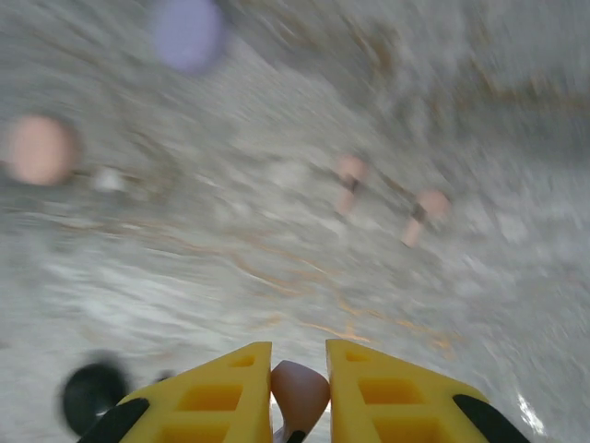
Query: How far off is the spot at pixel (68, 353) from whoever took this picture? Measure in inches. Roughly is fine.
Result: about 10 inches
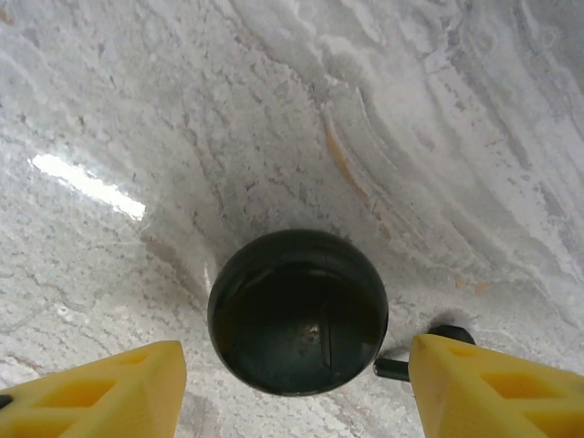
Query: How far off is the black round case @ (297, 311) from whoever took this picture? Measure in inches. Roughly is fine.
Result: about 4 inches
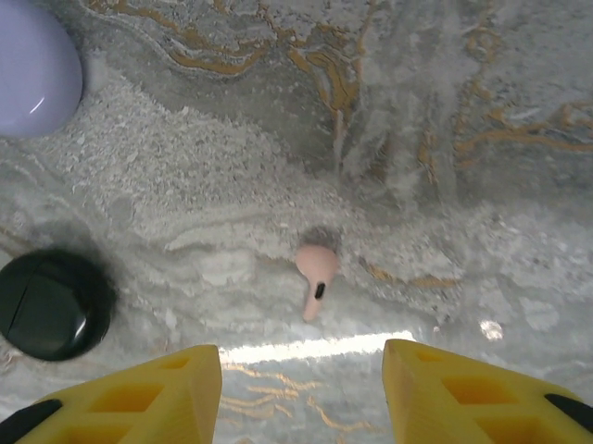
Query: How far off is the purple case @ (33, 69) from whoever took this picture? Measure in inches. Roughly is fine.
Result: about 5 inches
